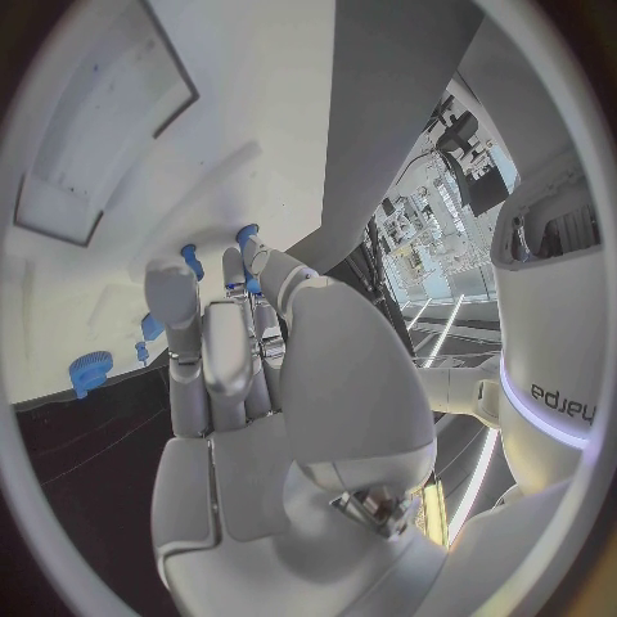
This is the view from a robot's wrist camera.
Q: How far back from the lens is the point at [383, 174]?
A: 0.196m
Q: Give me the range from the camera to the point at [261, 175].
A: 0.099m
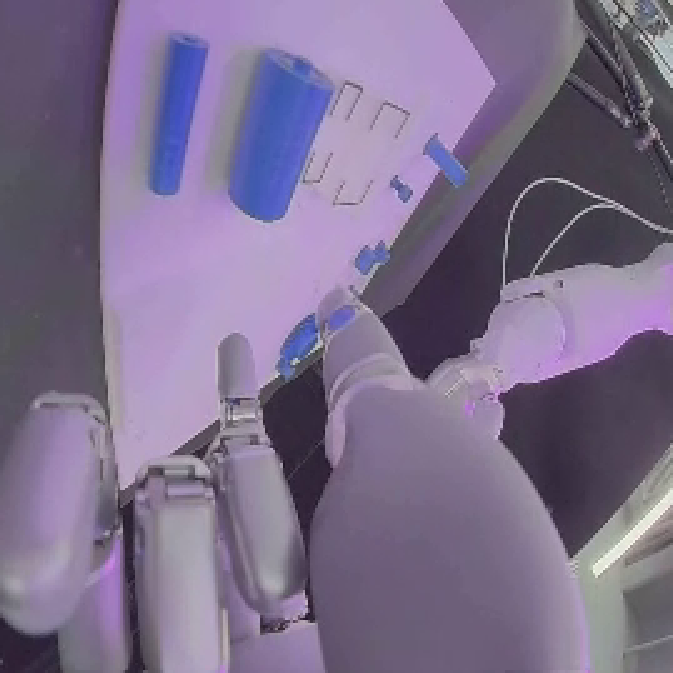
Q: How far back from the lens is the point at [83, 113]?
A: 0.091m
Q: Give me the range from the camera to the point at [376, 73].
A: 0.192m
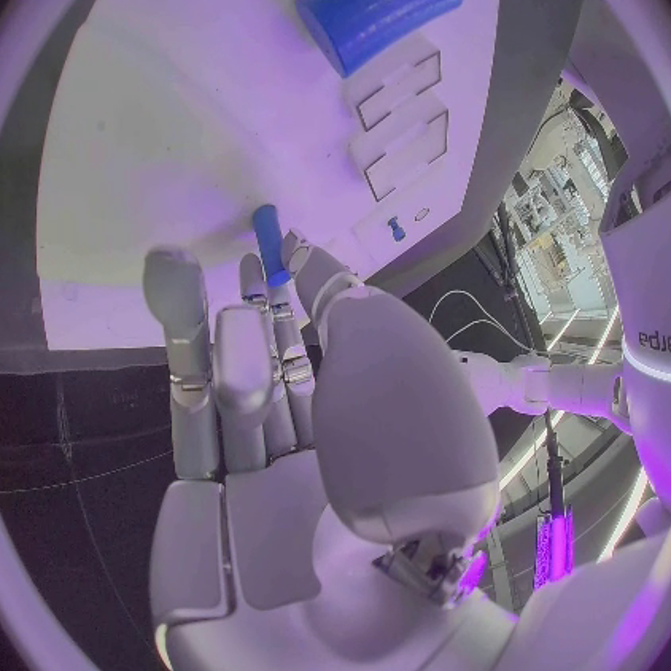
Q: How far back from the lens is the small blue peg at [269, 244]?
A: 0.117m
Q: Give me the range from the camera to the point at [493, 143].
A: 0.167m
